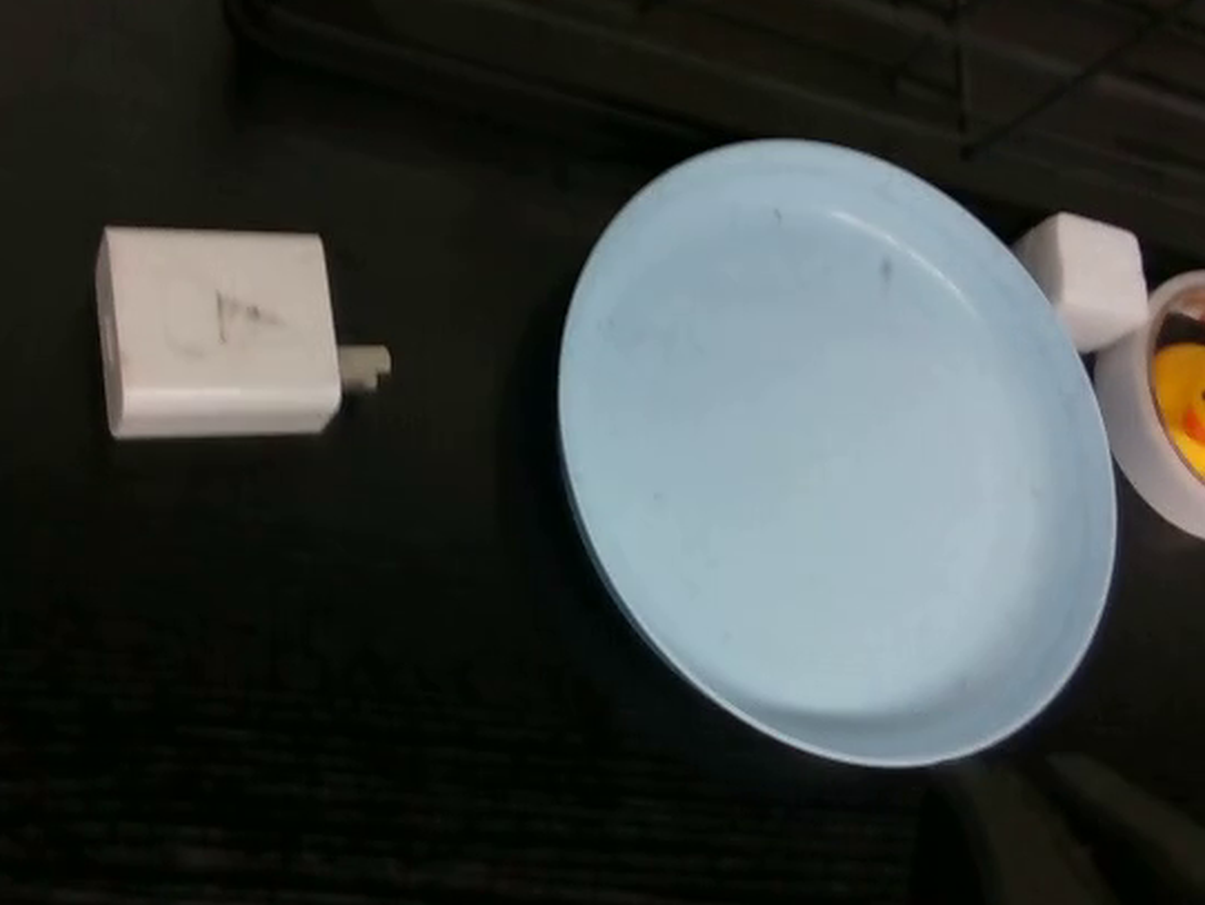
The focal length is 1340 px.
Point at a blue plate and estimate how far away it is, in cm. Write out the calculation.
Position in the image: (834, 448)
Endpoints: (688, 163), (980, 748)
Apparent size = √((980 − 688)² + (748 − 163)²) = 654 px
Real size ≈ 19.4 cm
Distance from the camera = focal length × real size ÷ apparent size = 1340 × 19.4 ÷ 654 = 39.7 cm
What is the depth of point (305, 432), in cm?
35.3
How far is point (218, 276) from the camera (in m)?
0.33
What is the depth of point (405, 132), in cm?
39.7
